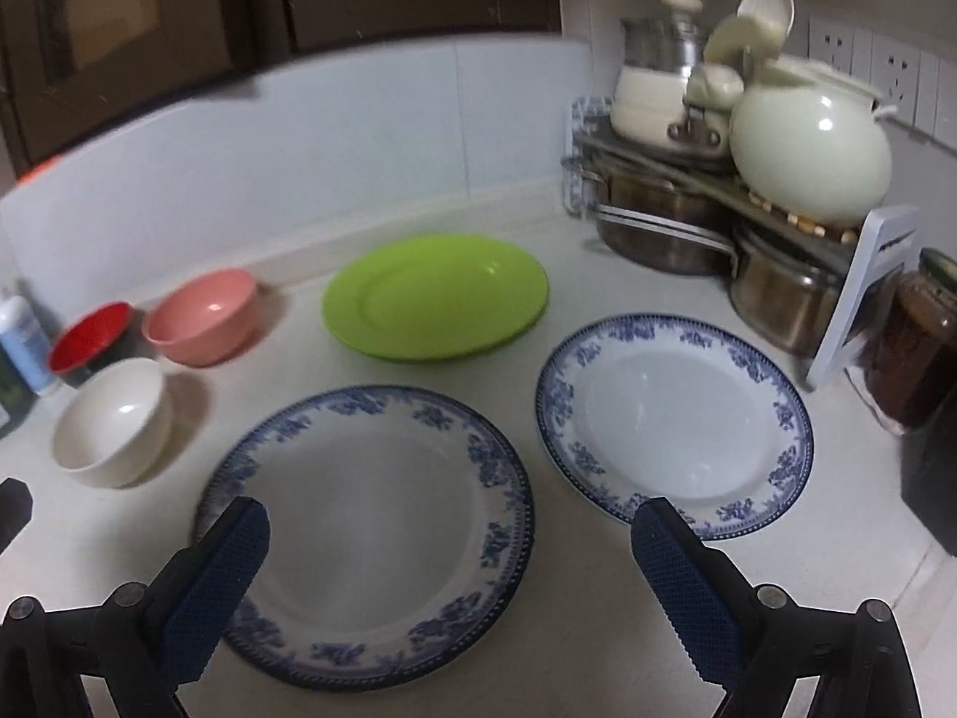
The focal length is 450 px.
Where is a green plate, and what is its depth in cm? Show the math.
Position in the image: (433, 295)
Edges: (323, 307), (547, 287)
Size in pixels = sqrt((547 - 323)**2 + (307 - 287)**2) = 225 px
True size ~ 21.4 cm
Depth = focal length * true size / size in pixels = 450 * 21.4 / 225 = 42.8 cm
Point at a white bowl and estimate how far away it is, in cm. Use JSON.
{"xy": [110, 432], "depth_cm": 32.0}
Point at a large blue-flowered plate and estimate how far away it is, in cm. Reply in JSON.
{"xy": [647, 403], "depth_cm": 31.1}
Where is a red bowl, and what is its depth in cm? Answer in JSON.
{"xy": [98, 334], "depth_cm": 39.9}
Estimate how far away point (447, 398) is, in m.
0.32
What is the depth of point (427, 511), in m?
0.26
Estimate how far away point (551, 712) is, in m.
0.17
